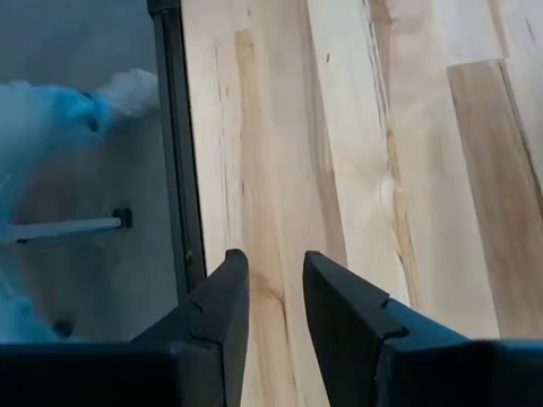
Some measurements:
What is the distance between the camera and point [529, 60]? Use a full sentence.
The distance from the camera to point [529, 60] is 265 millimeters.
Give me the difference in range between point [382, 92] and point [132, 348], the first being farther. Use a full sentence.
The additional distance from the camera to point [382, 92], beyond point [132, 348], is 230 millimeters.
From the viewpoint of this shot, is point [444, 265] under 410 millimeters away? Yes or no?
Yes
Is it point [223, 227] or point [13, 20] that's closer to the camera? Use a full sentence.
Of point [13, 20] and point [223, 227], the one nearer the lens is point [223, 227].
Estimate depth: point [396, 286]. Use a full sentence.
From the lens, point [396, 286] is about 246 millimeters away.
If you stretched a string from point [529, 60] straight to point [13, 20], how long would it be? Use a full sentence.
Between point [529, 60] and point [13, 20], the distance is 1476 millimeters.
